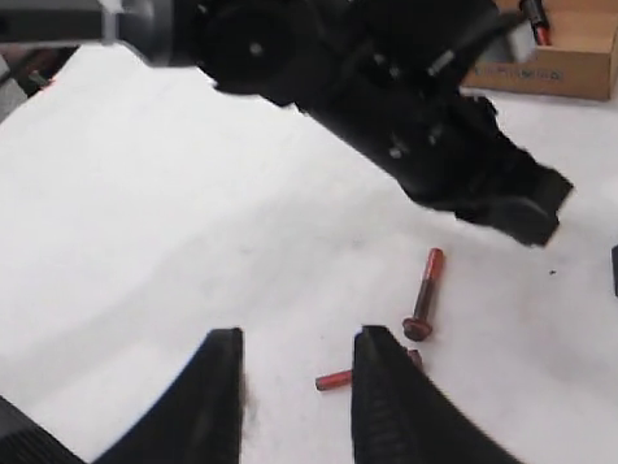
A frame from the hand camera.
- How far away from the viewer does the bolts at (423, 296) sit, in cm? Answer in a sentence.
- The depth of the bolts at (423, 296) is 45.0 cm.
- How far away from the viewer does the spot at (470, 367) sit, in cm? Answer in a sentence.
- The depth of the spot at (470, 367) is 42.4 cm.
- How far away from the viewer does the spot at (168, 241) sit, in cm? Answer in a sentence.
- The depth of the spot at (168, 241) is 56.7 cm.
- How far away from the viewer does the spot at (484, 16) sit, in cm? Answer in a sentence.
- The depth of the spot at (484, 16) is 31.4 cm.
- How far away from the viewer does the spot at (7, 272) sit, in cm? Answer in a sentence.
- The depth of the spot at (7, 272) is 60.9 cm.
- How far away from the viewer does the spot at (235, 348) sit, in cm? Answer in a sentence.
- The depth of the spot at (235, 348) is 11.2 cm.
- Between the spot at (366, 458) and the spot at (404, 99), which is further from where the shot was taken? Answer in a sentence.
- Of the spot at (404, 99) and the spot at (366, 458), the more remote from the camera is the spot at (404, 99).
